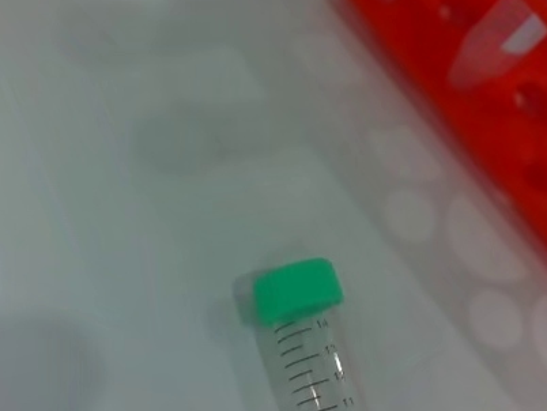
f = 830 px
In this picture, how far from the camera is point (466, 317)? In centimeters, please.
Approximately 22.0 centimeters.

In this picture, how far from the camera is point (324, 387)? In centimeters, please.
Approximately 18.5 centimeters.

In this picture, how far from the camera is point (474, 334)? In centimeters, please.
Approximately 21.9 centimeters.

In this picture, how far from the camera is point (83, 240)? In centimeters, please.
Approximately 18.9 centimeters.

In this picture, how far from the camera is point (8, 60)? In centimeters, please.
Approximately 20.0 centimeters.

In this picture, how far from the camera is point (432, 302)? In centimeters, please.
Approximately 21.8 centimeters.

